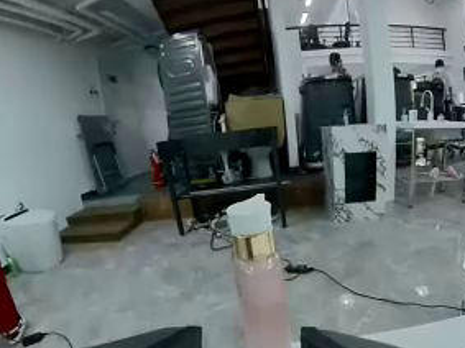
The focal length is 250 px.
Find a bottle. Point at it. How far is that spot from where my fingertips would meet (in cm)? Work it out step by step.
Where the fingertips would meet: pixel (235, 323), depth ≈ 10.7 cm
Bottle: pixel (258, 265), depth ≈ 21.4 cm
Forward = object depth - fingertip depth = 21.4 - 10.7 = 10.7 cm
Right of the fingertips ≈ 1.4 cm
Down from the fingertips ≈ -0.1 cm
Straight-line distance = √(forward² + right² + down²) = √(10.7² + 1.4² + (-0.1)²) = 10.8 cm
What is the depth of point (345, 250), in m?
1.61
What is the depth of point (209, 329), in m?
1.10
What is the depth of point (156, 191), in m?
2.84
